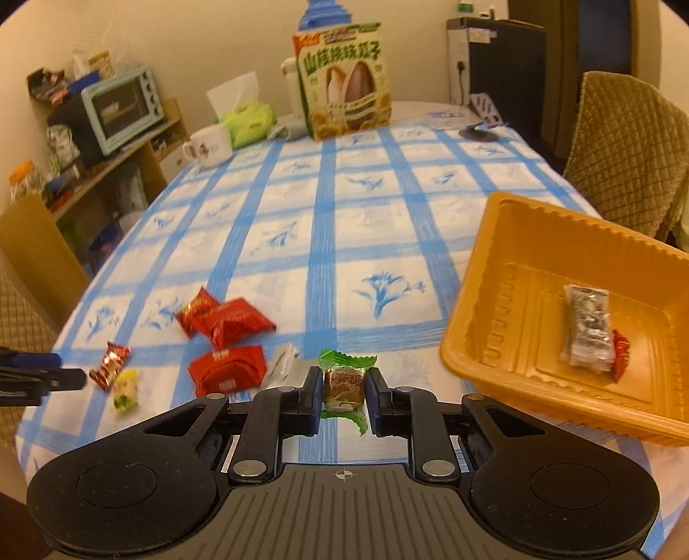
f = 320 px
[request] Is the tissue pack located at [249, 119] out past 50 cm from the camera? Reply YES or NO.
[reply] YES
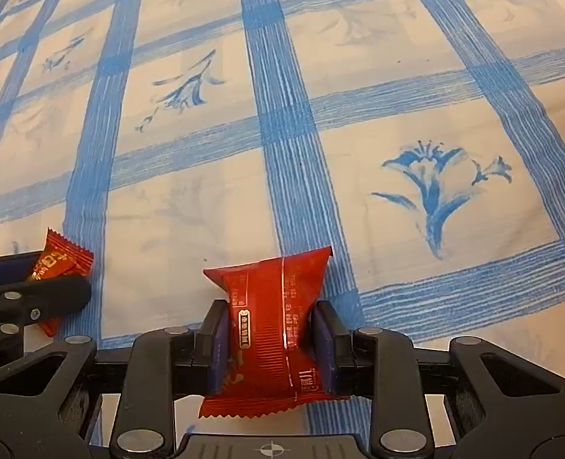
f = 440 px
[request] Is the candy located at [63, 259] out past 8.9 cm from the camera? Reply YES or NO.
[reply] YES
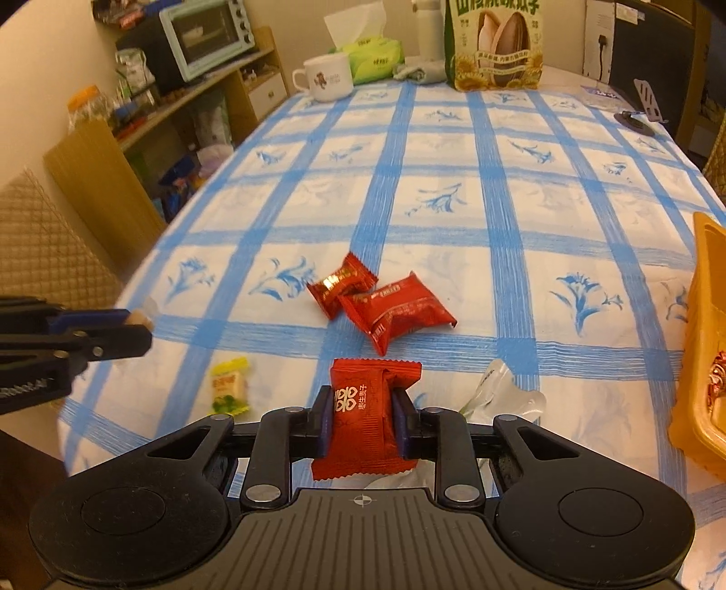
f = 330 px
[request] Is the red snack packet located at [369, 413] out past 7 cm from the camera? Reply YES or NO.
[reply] YES
